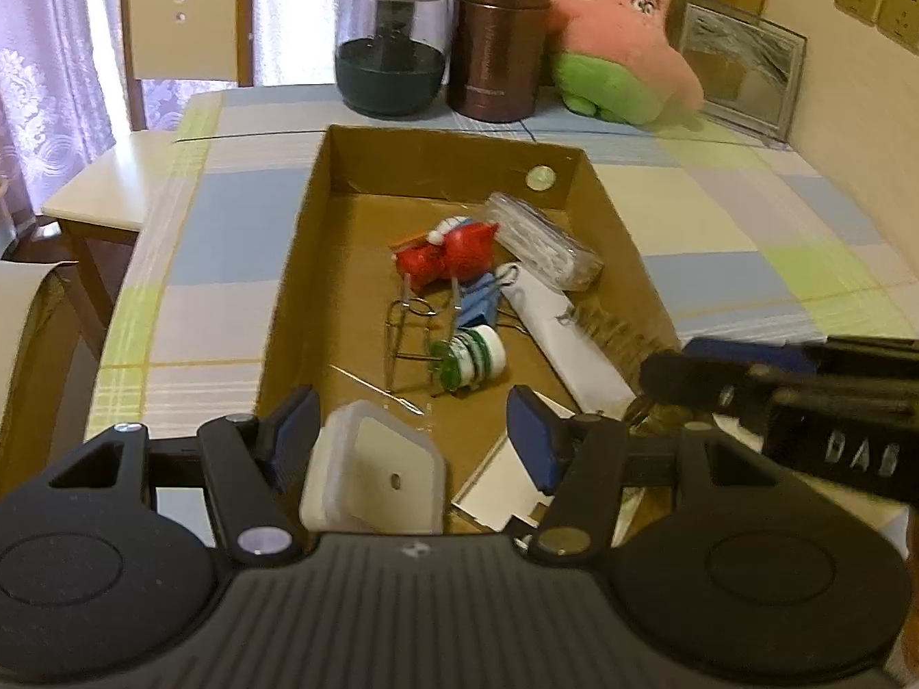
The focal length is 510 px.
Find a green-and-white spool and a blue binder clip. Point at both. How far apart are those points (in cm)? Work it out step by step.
Green-and-white spool: pixel (469, 359), depth: about 27.6 cm
Blue binder clip: pixel (477, 307), depth: about 32.3 cm
Difference across the image: about 2.7 cm
Depth difference = 32.3 - 27.6 = 4.7 cm
Straight-line distance = sqrt(difference across the image^2 + depth difference^2) = sqrt(2.7^2 + 4.7^2) = 5.4 cm
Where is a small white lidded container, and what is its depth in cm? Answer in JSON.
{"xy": [375, 468], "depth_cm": 20.1}
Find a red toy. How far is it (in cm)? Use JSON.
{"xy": [449, 250], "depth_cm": 33.2}
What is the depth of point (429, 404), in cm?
28.3
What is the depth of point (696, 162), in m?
0.537
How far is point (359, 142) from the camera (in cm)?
39.7
